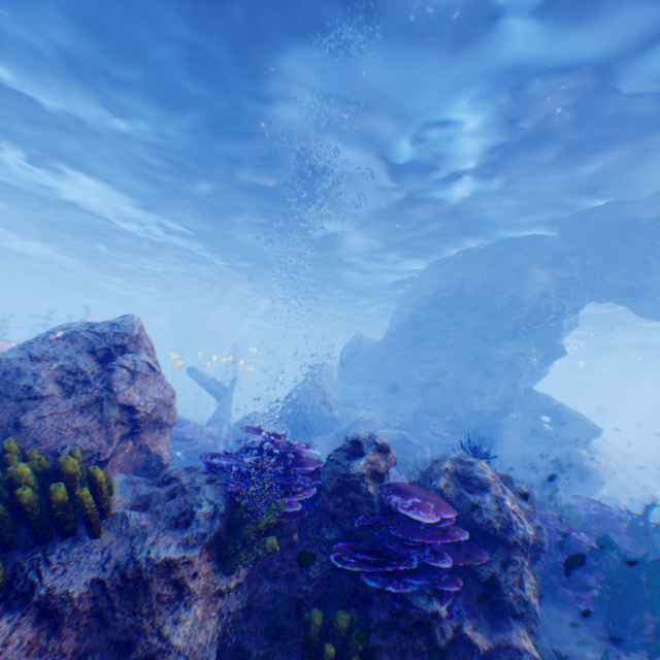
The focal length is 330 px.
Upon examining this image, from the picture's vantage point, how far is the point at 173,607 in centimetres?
272

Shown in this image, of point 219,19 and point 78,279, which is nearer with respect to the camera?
point 219,19

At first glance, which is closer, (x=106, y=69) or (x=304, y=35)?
(x=304, y=35)

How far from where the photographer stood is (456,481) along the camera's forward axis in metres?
4.49

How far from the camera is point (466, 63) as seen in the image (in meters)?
8.51

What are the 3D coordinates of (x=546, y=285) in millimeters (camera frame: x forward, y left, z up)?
(14641, -9585, 1990)

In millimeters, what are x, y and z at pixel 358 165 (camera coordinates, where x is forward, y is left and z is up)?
(12805, -1100, 6382)

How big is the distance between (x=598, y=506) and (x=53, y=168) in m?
23.7

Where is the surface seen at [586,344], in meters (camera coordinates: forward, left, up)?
(35.91, -27.88, -1.63)

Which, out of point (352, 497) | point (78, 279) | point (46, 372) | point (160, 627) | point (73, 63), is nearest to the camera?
point (160, 627)

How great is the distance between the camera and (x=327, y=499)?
151 inches

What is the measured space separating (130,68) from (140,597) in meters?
13.2

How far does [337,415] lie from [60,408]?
14.2 metres

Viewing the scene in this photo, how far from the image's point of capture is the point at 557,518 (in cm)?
557

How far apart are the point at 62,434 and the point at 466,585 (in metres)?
5.13

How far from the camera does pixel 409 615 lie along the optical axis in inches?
132

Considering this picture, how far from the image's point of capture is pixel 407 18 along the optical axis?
7680 mm

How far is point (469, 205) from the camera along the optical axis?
14367 millimetres

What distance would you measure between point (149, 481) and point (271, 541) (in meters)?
1.61

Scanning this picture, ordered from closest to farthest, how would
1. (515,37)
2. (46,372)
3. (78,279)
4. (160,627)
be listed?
(160,627) → (46,372) → (515,37) → (78,279)

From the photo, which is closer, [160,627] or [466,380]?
[160,627]

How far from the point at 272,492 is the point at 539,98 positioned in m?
11.9

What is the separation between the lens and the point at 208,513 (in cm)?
314
